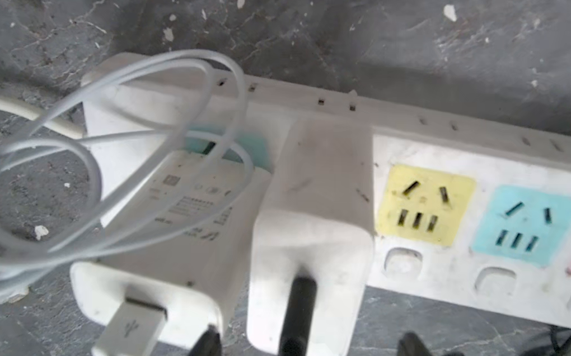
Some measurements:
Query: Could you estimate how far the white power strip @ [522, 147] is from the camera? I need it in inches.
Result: About 5.6 in from the camera.
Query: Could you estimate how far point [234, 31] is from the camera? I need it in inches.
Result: About 6.2 in from the camera.
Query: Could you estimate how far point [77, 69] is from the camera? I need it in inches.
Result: About 7.1 in from the camera.
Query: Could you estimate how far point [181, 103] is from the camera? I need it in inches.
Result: About 5.9 in from the camera.
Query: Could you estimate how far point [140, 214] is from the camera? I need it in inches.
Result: About 4.9 in from the camera.
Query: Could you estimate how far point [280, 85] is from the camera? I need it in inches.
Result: About 6.2 in from the camera.
